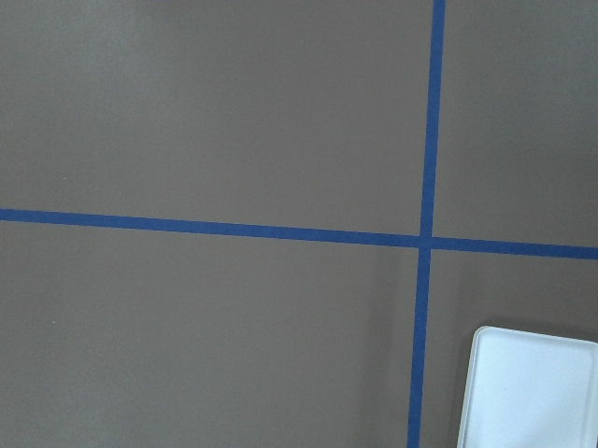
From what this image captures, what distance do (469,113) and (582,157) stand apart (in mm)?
99

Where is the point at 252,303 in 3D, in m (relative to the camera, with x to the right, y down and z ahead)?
(-0.039, 0.065, 0.363)

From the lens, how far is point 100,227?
0.369 meters

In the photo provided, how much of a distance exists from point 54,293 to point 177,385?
13.0 centimetres

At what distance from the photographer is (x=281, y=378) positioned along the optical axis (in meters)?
0.361

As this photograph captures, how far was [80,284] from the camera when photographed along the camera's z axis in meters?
0.369

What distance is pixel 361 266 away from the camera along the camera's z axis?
14.20 inches

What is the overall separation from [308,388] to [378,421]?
0.063 metres

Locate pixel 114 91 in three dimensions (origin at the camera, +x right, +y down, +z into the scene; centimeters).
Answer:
(-15.8, -11.5, 37.1)

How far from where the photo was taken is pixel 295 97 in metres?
0.366

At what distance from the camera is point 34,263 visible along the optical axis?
1.216 feet

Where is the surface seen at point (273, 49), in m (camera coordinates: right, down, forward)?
(-0.022, -0.150, 0.368)

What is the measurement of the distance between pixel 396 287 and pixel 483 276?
7.1cm

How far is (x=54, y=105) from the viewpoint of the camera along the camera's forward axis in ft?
1.224

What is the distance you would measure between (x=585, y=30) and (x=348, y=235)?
0.261 meters

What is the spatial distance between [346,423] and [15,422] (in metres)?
0.281

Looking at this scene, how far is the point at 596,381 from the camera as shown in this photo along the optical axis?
0.346 m

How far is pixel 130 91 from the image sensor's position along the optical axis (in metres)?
0.371
